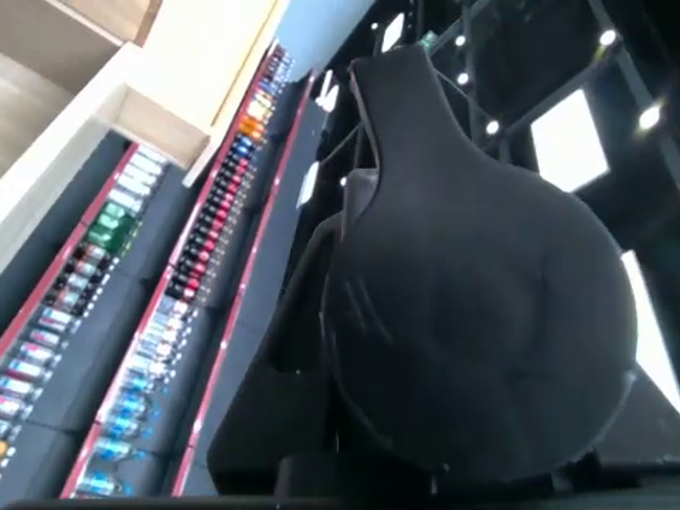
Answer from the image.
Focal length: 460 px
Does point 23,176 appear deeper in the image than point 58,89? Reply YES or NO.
NO

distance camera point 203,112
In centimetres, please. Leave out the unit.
92.4

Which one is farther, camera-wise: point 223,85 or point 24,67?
point 223,85

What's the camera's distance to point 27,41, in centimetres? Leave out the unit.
77.0

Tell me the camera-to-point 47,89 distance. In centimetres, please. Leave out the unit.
80.1

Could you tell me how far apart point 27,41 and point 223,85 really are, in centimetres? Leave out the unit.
31.9

